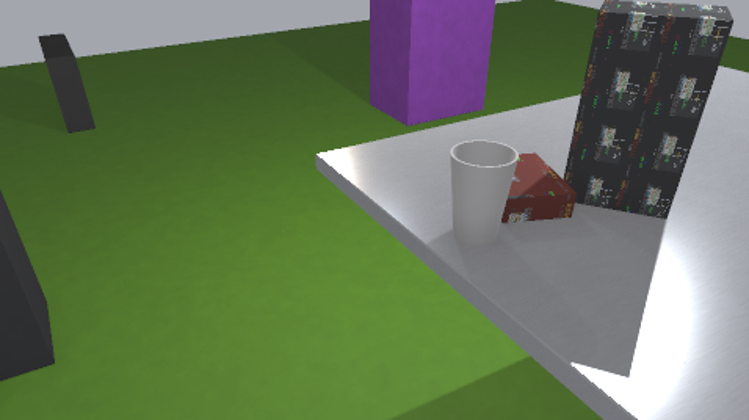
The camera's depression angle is 29 degrees.
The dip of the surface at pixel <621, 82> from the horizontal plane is 90 degrees.
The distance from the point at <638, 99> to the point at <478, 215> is 25 cm.
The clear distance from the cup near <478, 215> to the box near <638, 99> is 12 cm.
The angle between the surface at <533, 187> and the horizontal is 0 degrees.
